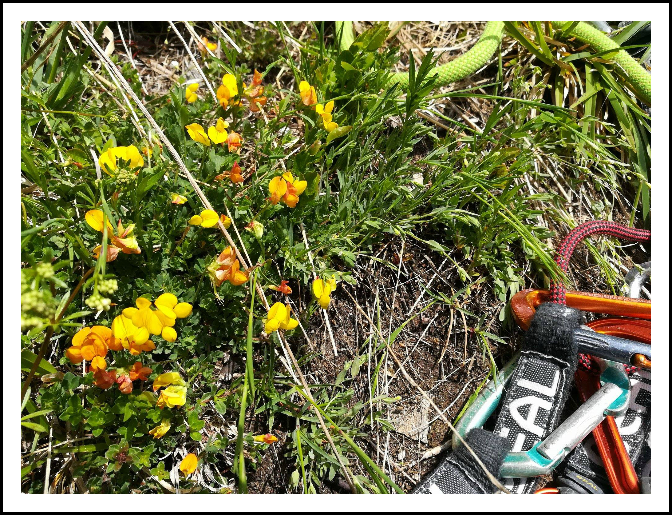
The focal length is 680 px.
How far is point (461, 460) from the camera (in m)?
0.221
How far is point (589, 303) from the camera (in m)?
0.241
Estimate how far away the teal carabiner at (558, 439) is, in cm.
22.7
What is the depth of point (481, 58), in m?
0.269
